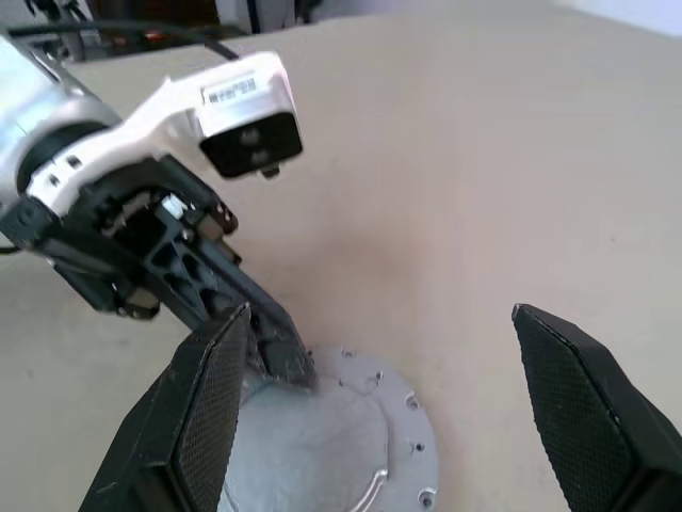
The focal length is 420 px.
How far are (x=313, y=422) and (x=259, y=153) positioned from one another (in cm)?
11.9

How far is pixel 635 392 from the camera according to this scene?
0.07 m

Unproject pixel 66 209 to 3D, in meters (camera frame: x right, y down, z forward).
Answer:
(-0.093, -0.015, 0.144)

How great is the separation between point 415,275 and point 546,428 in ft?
0.58

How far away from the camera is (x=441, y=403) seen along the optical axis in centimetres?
20.1

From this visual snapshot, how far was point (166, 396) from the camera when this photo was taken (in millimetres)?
68

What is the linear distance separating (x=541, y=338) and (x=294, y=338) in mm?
94

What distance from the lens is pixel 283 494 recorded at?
16.0 centimetres

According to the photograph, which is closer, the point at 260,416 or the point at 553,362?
the point at 553,362

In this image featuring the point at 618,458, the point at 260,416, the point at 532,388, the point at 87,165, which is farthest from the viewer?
the point at 260,416

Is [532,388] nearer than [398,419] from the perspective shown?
Yes

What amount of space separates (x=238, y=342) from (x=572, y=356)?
68mm

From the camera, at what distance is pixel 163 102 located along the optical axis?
0.513 feet

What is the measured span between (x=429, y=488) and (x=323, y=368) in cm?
6.6

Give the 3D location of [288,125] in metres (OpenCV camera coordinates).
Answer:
(-0.020, -0.054, 0.177)

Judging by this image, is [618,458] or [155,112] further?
[155,112]

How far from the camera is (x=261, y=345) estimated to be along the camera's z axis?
6.43 inches

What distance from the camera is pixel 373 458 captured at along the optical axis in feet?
0.55

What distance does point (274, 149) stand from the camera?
18.7 cm

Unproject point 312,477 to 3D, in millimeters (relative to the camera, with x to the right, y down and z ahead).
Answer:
(-9, 88, 163)

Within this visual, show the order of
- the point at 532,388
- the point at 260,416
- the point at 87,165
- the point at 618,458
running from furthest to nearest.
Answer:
the point at 260,416 > the point at 87,165 > the point at 532,388 > the point at 618,458

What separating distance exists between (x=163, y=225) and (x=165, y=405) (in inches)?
4.15

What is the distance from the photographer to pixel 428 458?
16.7 centimetres
